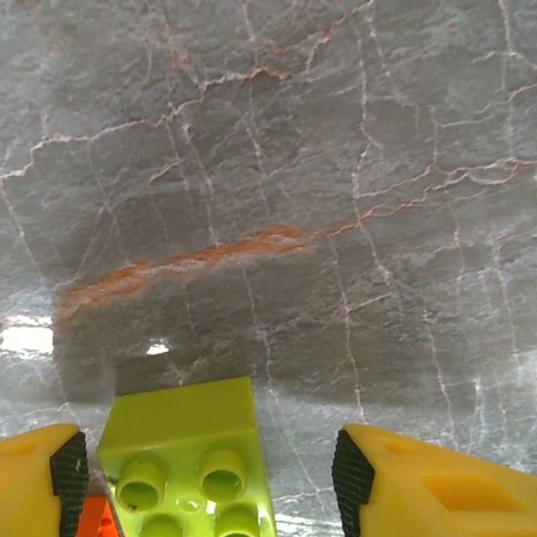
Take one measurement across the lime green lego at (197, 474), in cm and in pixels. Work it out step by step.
True size ≈ 3.0 cm
Edges: (111, 489), (263, 463)
Apparent size = √((263 - 111)² + (489 - 463)²) = 154 px
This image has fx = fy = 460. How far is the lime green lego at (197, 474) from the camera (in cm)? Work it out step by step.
Depth = focal length × true size / apparent size = 460 × 3.0 / 154 = 9.0 cm
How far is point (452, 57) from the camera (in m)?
0.080
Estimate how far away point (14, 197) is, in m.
0.091
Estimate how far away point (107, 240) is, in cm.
9.3
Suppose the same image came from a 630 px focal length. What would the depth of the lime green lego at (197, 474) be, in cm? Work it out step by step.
Depth = focal length × true size / apparent size = 630 × 3.0 / 154 = 12.3 cm
